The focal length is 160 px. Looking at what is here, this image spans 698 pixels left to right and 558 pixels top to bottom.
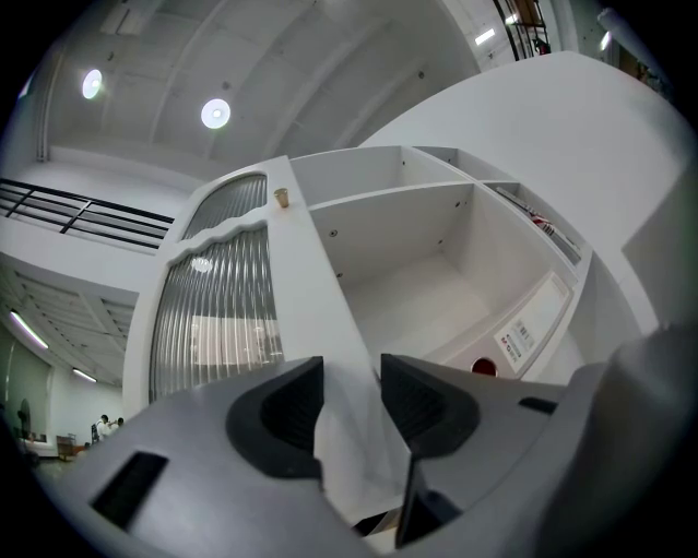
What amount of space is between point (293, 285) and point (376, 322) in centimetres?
28.8

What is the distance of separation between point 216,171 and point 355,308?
13.974ft

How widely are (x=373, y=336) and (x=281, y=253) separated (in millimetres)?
291

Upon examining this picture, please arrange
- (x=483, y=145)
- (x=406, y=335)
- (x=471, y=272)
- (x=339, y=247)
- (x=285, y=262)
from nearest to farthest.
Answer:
(x=285, y=262) < (x=339, y=247) < (x=406, y=335) < (x=471, y=272) < (x=483, y=145)

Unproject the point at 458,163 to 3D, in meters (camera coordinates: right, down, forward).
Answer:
(0.470, -0.501, 0.546)

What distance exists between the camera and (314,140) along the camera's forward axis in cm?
310.7

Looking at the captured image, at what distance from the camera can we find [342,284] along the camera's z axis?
417 millimetres

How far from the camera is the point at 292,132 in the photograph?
9.232 ft

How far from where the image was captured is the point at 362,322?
0.383 metres

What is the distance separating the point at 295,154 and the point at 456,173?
13.567ft

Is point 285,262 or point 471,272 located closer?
point 285,262

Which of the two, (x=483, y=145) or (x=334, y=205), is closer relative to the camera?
(x=334, y=205)

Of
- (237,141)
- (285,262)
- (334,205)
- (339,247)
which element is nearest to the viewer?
(285,262)

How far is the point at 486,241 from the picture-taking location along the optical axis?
32.9 centimetres

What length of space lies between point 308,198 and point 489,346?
0.579m

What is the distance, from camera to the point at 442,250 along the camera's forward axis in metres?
0.470

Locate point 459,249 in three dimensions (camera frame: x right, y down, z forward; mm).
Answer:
(317, -85, 419)

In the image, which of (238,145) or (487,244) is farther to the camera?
(238,145)

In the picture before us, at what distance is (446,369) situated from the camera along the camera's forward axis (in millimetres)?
64

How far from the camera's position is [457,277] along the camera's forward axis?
430 mm

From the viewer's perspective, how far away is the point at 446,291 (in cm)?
41.1

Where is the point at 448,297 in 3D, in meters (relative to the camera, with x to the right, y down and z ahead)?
(0.265, 0.050, 0.400)

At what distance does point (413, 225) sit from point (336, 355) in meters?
0.332
